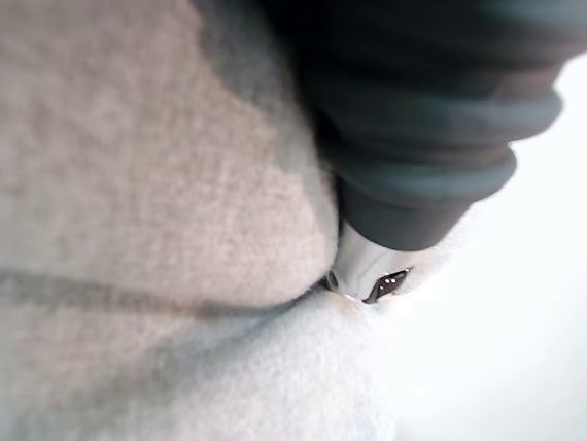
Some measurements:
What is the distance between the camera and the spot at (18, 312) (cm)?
4.7 cm
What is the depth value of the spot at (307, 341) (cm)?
7.6 cm
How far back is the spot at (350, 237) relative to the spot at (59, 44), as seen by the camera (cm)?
3.3 cm
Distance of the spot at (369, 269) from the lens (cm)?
8.0 cm
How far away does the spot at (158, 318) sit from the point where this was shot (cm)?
6.2 cm
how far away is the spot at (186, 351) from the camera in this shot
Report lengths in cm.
6.6 cm
